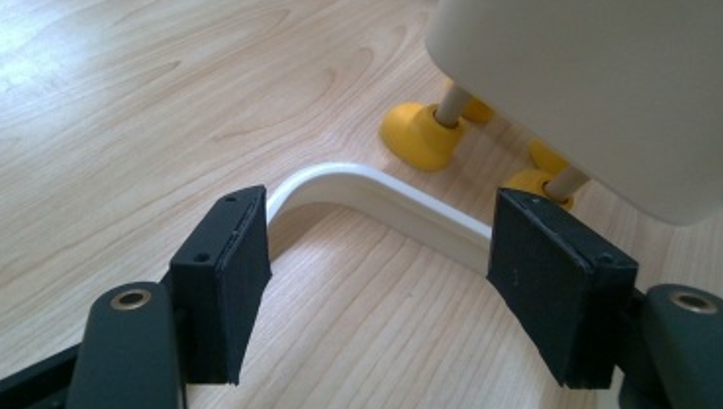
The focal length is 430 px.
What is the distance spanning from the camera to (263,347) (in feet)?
0.553

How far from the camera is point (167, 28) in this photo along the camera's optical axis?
0.253 m

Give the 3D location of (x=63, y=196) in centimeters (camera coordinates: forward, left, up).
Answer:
(17.7, 12.9, 0.3)

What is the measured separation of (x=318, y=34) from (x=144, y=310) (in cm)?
26.8

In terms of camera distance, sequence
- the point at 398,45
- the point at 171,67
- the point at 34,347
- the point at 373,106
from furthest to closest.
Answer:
1. the point at 398,45
2. the point at 373,106
3. the point at 171,67
4. the point at 34,347

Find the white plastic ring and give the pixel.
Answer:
(388,202)

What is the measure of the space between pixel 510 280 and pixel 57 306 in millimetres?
159

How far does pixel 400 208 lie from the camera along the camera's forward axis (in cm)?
20.3

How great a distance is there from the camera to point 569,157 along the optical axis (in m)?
0.172

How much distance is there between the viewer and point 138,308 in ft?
0.207

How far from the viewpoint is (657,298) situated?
0.218 ft

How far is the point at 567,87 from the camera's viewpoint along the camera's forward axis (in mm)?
157

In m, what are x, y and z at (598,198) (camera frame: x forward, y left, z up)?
(0.281, -0.153, 0.004)

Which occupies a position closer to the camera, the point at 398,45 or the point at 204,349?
the point at 204,349

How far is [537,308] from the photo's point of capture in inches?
3.31

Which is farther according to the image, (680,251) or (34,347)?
(680,251)

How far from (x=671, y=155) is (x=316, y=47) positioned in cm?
21.3

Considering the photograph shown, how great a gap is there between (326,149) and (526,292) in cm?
16.5
